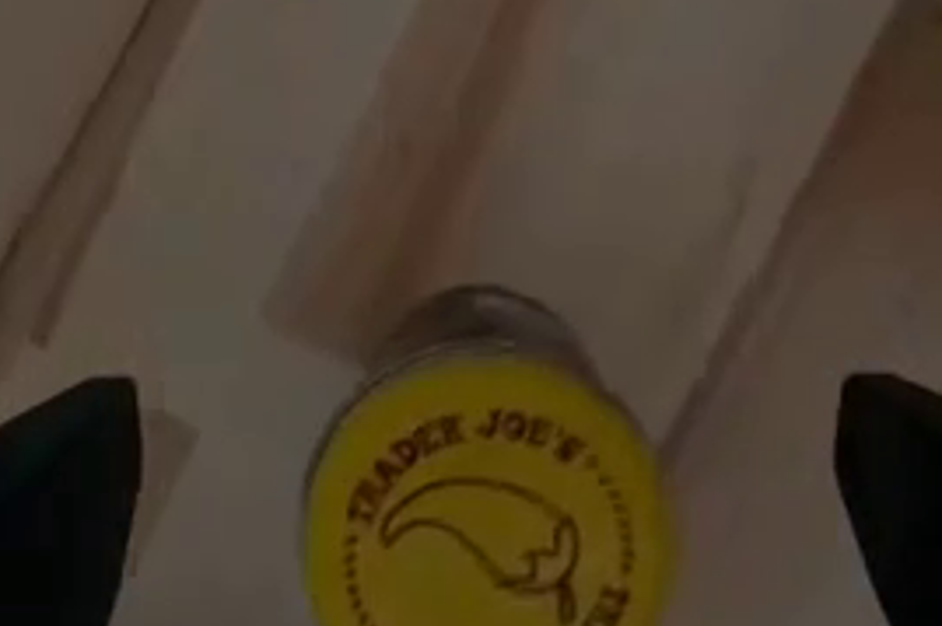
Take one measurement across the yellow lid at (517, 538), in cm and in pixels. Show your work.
Physical span ~ 4.7 cm
Opposite edges: (306, 538), (667, 538)
Apparent span = 667 - 306 = 361 px
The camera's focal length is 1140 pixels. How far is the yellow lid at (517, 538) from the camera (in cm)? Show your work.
Depth = focal length * physical span / apparent span = 1140 * 4.7 / 361 = 14.8 cm
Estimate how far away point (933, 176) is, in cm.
24.6
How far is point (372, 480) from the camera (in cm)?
14.7
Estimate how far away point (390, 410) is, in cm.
14.8
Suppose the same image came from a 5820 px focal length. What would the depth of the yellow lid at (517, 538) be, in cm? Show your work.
Depth = focal length * physical span / apparent span = 5820 * 4.7 / 361 = 75.8 cm
